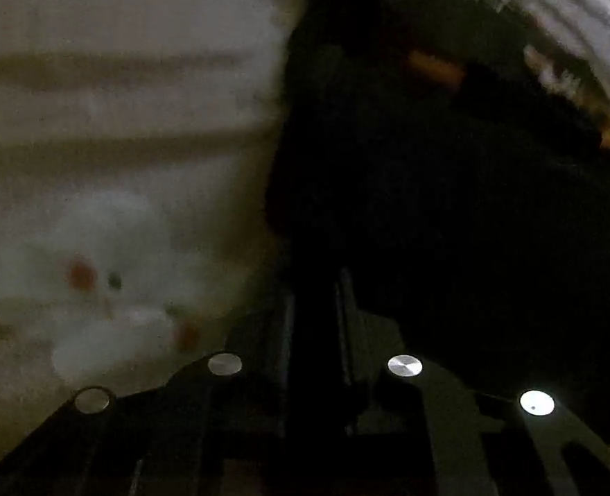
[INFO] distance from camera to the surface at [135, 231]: 15 centimetres
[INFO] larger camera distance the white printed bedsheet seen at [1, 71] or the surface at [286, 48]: The surface at [286, 48]
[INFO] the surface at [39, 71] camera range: 16 centimetres
